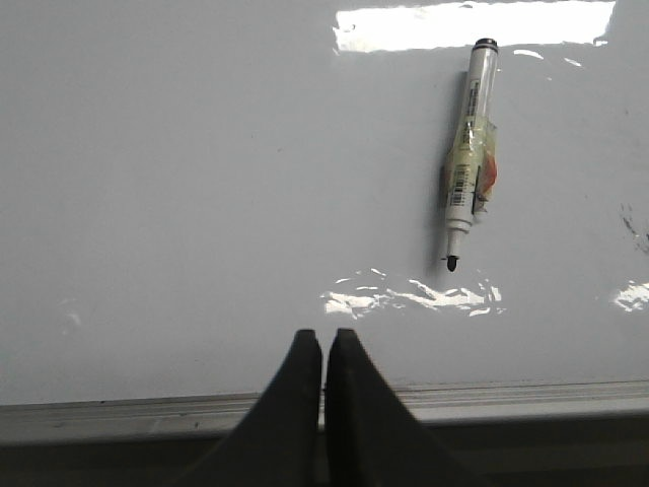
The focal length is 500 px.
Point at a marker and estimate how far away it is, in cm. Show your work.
Location: (470, 171)
Edge pixels: (449, 154), (493, 155)
Size in the image = sqrt((493 - 449)**2 + (155 - 154)**2) = 44 px
Real size ~ 2.5 cm
Distance = focal length * real size / size in the image = 500 * 2.5 / 44 = 28.4 cm
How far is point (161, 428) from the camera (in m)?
0.248
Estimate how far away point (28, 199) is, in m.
0.273
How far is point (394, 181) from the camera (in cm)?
28.7
